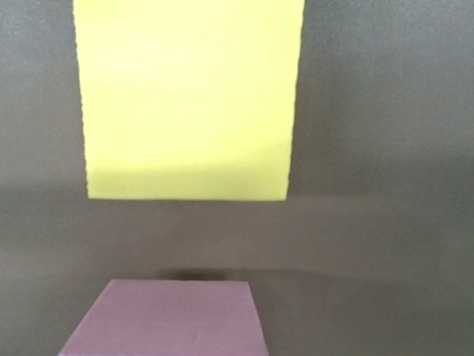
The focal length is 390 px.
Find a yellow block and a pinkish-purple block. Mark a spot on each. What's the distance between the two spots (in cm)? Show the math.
Yellow block: pixel (188, 91), depth ≈ 11.1 cm
Pinkish-purple block: pixel (167, 336), depth ≈ 11.8 cm
Offset across the image ≈ 7.1 cm
Depth offset = 11.8 − 11.1 = 0.7 cm
Straight-line distance = √(offset across the image² + depth offset²) = √(7.1² + 0.7²) = 7.1 cm
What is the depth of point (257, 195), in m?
0.120
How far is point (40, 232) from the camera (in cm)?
19.3
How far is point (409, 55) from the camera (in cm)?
15.9
